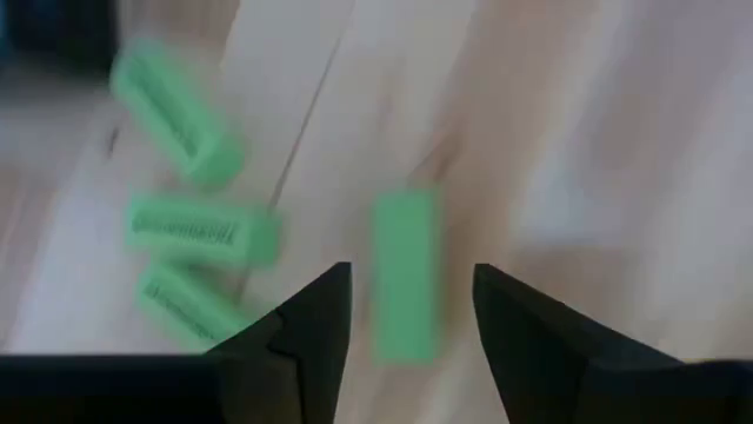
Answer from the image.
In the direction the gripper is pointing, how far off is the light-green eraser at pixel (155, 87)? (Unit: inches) 2.4
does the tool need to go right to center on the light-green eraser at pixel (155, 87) No.
